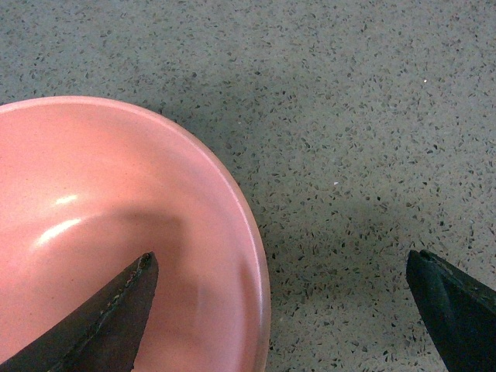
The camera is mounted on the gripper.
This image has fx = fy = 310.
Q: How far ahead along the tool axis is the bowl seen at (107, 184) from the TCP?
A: 0.044 m
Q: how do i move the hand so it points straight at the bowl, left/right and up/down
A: Left by 0.071 m and up by 0.003 m
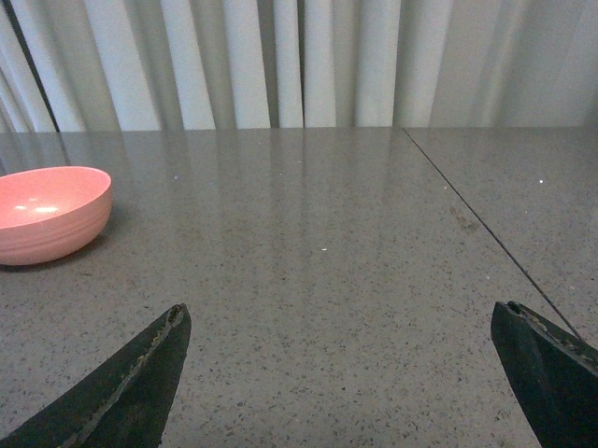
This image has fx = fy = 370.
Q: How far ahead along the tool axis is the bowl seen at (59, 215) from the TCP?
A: 0.184 m
